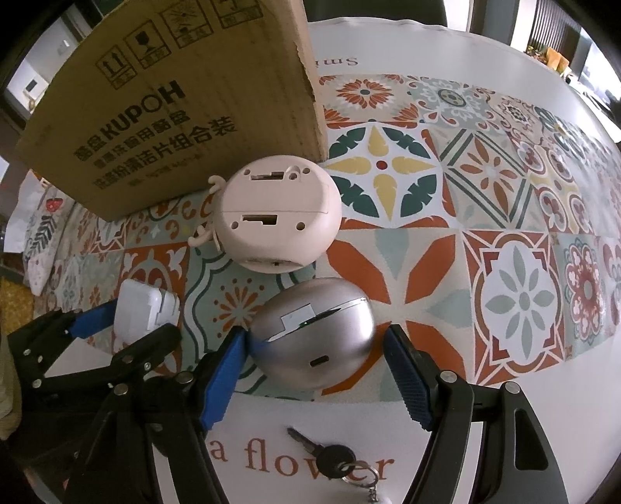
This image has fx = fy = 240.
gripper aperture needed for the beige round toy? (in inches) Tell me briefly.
The real width of the beige round toy is roughly 2.6 inches.

